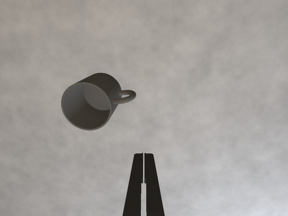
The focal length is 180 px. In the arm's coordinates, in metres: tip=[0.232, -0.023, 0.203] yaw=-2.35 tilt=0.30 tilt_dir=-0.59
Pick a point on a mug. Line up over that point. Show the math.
Mug: pixel (93, 101)
Going straight down, the gripper lands at: (151, 78)
Offset right in the picture ≈ -0.127 m
Offset up in the picture ≈ -0.052 m
Picture right, in the arm's axes = (cos(yaw), sin(yaw)) = (cos(-2.35), sin(-2.35)) = (-0.703, -0.711)
Picture up, in the arm's axes = (-sin(yaw), cos(yaw)) = (0.711, -0.703)
Move = offset right × picture right + offset up × picture up = -0.127 × (-0.703, -0.711) + (-0.052) × (0.711, -0.703) = (0.052, 0.127) m
Target = tip + move = (0.232, -0.023) + (0.052, 0.127) = (0.284, 0.104) m
Distance to move = √(0.052² + 0.127²) = 0.137 m
Lined up to begin with (within 0.02 m)? 0.137 ≥ 0.02, so no
